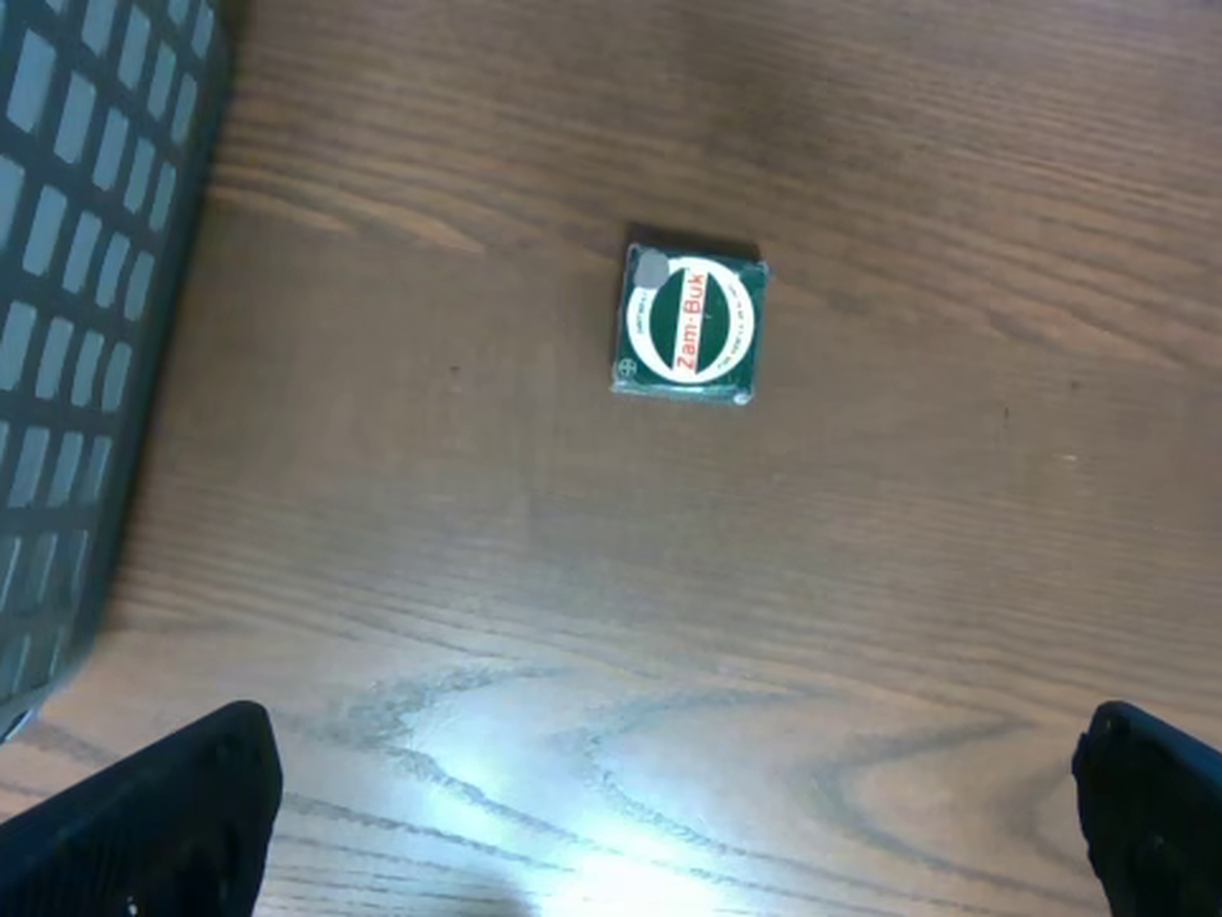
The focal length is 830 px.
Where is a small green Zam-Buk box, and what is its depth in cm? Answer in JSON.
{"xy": [696, 291], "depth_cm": 36.3}
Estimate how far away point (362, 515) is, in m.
0.367
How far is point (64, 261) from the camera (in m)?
0.262
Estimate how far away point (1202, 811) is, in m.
0.073
